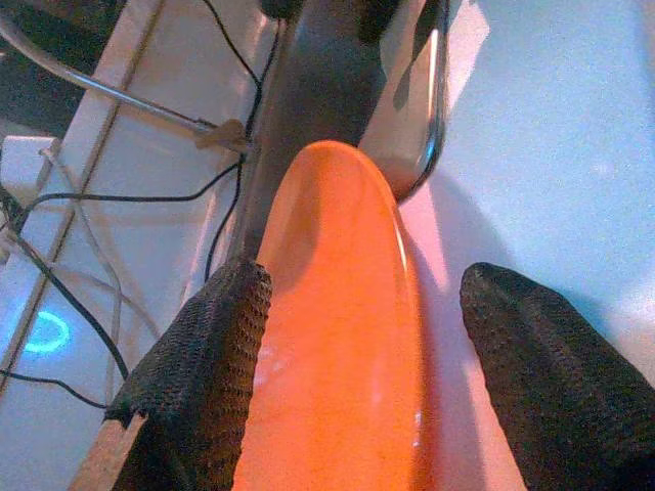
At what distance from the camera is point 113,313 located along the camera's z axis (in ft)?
1.711

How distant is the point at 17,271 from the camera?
48.2 centimetres

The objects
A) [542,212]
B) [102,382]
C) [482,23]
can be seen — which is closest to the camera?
[542,212]

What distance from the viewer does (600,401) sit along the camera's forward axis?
0.198 feet

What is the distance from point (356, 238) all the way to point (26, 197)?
1.685 ft

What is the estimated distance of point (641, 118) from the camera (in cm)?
10.5

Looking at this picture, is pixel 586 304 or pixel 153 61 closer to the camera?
pixel 586 304

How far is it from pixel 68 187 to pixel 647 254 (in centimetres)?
59.8

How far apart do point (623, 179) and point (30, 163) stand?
60.0 cm

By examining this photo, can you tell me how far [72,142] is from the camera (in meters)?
0.545

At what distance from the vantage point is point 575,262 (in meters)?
0.100

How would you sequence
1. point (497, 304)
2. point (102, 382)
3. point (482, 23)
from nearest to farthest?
point (497, 304), point (482, 23), point (102, 382)

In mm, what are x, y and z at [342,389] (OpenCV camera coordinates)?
(6, 58, 170)

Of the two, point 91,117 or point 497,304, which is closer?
point 497,304

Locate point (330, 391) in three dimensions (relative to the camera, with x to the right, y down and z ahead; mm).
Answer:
(1, 62, 178)

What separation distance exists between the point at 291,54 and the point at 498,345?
0.647 m

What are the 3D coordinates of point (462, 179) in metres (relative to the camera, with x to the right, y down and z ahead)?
(0.048, -0.024, 0.148)

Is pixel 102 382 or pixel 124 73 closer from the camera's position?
pixel 102 382

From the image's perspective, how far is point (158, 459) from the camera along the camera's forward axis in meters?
0.059

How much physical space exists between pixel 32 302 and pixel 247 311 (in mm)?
520

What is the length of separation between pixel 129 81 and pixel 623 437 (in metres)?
0.713

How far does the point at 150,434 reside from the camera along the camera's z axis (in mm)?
59

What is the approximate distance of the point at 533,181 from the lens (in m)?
0.119
